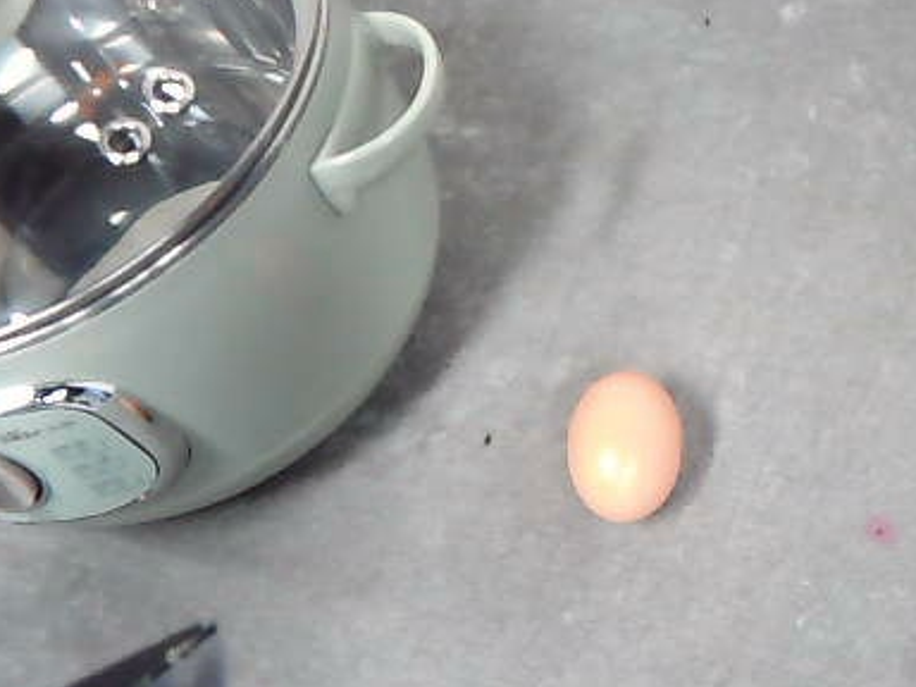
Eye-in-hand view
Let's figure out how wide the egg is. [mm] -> 42 mm wide.
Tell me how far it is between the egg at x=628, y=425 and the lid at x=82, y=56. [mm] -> Around 271 mm.
